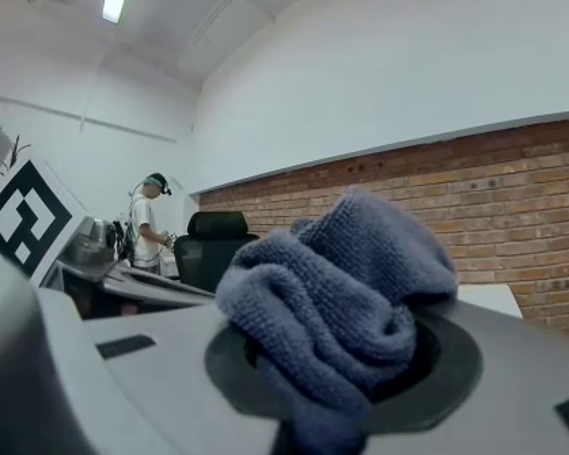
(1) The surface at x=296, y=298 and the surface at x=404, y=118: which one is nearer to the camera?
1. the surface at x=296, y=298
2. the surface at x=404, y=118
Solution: 1.
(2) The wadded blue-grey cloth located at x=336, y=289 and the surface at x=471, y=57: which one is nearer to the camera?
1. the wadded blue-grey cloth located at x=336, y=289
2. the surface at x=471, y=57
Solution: 1.
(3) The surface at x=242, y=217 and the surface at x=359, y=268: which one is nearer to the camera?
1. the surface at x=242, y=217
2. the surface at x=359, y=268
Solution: 2.
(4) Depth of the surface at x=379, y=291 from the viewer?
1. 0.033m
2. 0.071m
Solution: 2.
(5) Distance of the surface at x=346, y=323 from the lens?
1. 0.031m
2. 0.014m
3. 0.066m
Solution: 3.
